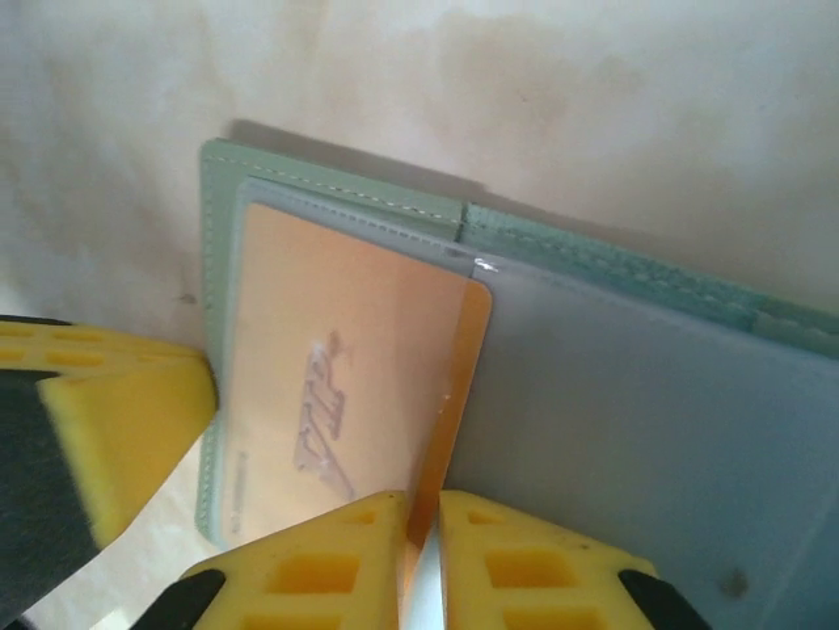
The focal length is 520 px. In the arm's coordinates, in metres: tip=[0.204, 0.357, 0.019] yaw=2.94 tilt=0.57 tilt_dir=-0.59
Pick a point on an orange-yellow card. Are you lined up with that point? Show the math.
Orange-yellow card: at (334, 348)
Going straight down, the gripper lands at: (427, 510)
Gap right in the picture ≈ -0.021 m
Gap up in the picture ≈ 0.028 m
Picture right, in the arm's axes = (cos(yaw), sin(yaw)) = (cos(2.94), sin(2.94)) = (-0.980, 0.200)
Picture up, in the arm's axes = (-sin(yaw), cos(yaw)) = (-0.200, -0.980)
Move = gap right · picture right + gap up · picture up = -0.021 · (-0.980, 0.200) + 0.028 · (-0.200, -0.980) = (0.015, -0.032) m
Target = tip + move = (0.204, 0.357) + (0.015, -0.032) = (0.219, 0.325) m
Distance to move = √(0.015² + (-0.032)²) = 0.035 m
Lined up (within 0.02 m)? 0.035 ≥ 0.02, so no
